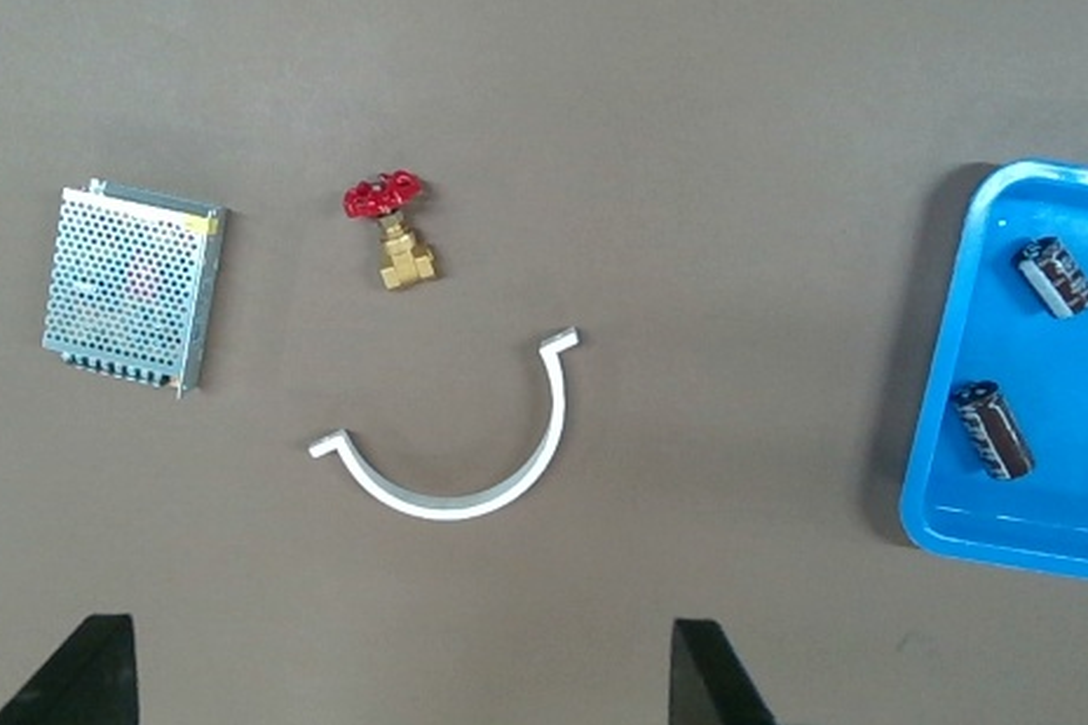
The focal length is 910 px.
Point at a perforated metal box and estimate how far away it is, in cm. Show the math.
Location: (137, 249)
Opposite edges: (115, 377), (147, 192)
Apparent size = sqrt((147 - 115)^2 + (377 - 192)^2) = 188 px
Actual size ≈ 12.6 cm
Depth = focal length * actual size / apparent size = 910 * 12.6 / 188 = 61.0 cm
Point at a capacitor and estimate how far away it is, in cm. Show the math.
Location: (981, 407)
Opposite edges: (971, 385), (1015, 478)
Apparent size = sqrt((1015 - 971)^2 + (478 - 385)^2) = 103 px
Actual size ≈ 6.8 cm
Depth = focal length * actual size / apparent size = 910 * 6.8 / 103 = 60.1 cm
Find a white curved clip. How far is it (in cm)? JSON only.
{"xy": [434, 507], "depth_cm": 63.0}
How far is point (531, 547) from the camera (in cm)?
65.0
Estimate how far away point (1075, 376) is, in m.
0.611
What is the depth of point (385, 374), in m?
0.637
